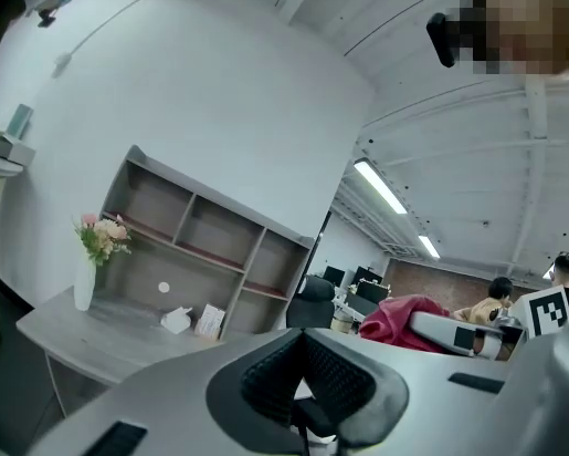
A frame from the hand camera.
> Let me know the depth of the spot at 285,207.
89.0 centimetres
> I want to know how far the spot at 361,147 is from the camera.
209.2 centimetres
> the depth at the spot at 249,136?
80.0 centimetres
